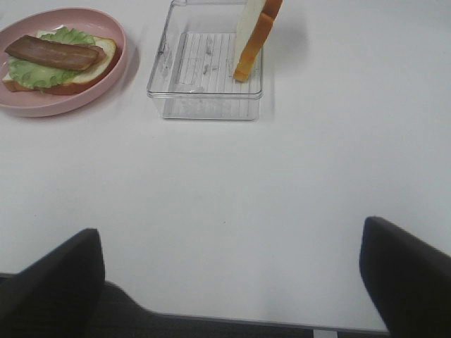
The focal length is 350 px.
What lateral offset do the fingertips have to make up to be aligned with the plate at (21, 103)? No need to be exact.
Left: 10 in
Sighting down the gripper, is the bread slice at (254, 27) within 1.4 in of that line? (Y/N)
N
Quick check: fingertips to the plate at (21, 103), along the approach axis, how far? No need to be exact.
14 in
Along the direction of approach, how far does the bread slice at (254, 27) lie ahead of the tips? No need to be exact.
12 in
